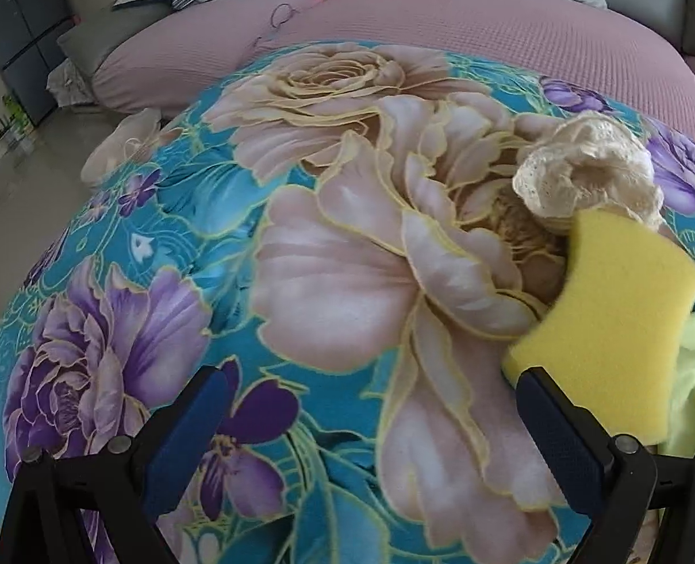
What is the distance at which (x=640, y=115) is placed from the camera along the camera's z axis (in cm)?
21.6

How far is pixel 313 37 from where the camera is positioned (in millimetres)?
397

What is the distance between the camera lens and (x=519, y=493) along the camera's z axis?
114 millimetres

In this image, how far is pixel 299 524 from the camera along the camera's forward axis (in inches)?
4.74

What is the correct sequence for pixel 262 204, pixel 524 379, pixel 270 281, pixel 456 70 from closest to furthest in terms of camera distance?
pixel 524 379
pixel 270 281
pixel 262 204
pixel 456 70

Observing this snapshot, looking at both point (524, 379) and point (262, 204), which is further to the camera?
point (262, 204)

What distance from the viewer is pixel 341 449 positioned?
13.6cm

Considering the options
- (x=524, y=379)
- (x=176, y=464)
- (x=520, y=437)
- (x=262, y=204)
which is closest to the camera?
(x=176, y=464)

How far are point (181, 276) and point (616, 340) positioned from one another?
0.729 feet

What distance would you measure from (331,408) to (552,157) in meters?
0.165

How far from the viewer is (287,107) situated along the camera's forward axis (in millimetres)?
258

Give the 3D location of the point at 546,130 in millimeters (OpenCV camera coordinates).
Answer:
(143, -110, 209)

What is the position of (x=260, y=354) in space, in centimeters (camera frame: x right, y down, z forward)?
(-4.1, 3.4, 16.1)

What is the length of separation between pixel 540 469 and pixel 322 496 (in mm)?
92

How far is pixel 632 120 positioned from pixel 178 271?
1.237ft

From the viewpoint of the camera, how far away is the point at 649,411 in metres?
0.089

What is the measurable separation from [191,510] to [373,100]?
29.0cm

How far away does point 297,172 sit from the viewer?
210mm

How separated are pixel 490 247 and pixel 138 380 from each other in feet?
0.661

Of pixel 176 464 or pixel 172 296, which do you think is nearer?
pixel 176 464

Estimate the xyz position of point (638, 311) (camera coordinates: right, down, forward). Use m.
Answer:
(0.116, 0.013, 0.106)

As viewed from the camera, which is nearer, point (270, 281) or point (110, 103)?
point (270, 281)

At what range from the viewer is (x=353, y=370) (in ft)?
0.501
